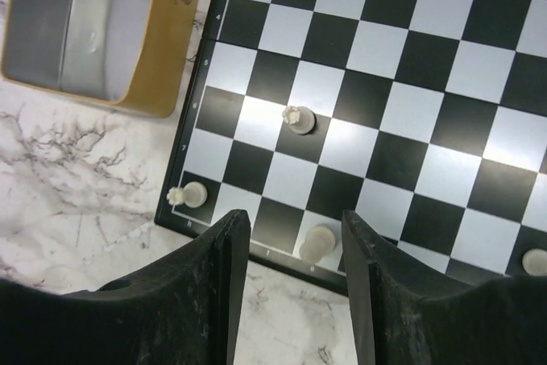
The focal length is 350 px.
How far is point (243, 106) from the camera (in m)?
0.243
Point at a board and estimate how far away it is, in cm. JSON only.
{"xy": [469, 83], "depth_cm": 20.9}
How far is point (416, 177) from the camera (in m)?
0.216
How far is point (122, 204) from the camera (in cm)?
28.6
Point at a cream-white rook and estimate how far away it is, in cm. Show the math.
Position in the image: (298, 115)
Endpoints: (283, 120), (315, 120)
Apparent size = 315 - 283 = 32 px
Actual size ≈ 2.1 cm
Distance from the camera = focal length × actual size / apparent size = 350 × 2.1 / 32 = 23.0 cm
